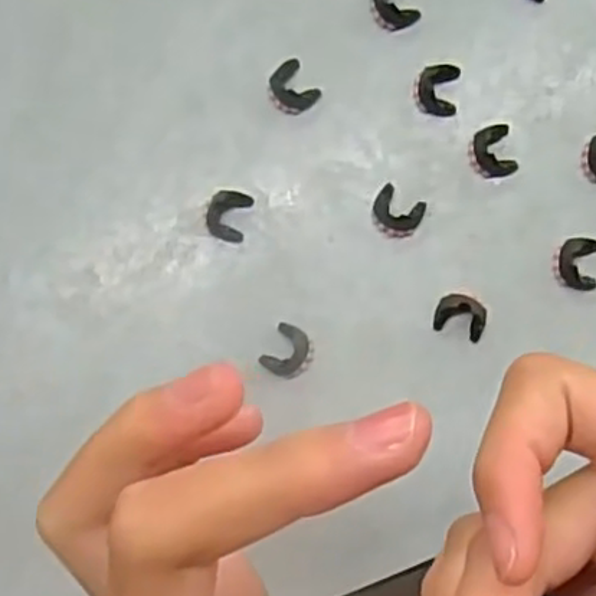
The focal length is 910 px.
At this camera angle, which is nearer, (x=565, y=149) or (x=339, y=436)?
(x=339, y=436)

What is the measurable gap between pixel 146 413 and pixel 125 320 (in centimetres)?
14.0

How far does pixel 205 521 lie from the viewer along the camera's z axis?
14.1 cm

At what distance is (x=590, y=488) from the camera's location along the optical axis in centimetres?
18.9

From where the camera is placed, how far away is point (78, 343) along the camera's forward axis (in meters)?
0.294

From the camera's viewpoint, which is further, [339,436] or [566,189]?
[566,189]

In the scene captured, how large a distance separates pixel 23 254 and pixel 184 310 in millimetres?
56

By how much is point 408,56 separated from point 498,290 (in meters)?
0.080

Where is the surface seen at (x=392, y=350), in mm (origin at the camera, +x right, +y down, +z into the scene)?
(30, 17, 284)

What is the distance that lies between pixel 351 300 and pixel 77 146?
103 millimetres

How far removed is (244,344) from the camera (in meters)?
0.288

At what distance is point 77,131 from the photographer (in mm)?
303

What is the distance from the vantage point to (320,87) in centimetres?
29.3

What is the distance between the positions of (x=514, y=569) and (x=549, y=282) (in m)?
0.136

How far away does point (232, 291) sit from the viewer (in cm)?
29.1

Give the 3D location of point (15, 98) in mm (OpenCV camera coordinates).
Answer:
(-93, -66, 307)

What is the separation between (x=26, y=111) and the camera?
0.306 m

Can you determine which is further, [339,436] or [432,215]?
[432,215]

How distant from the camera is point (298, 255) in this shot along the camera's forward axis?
11.41 inches

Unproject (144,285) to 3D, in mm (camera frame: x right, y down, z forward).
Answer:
(-49, -4, 294)

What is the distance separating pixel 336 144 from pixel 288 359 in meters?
0.070
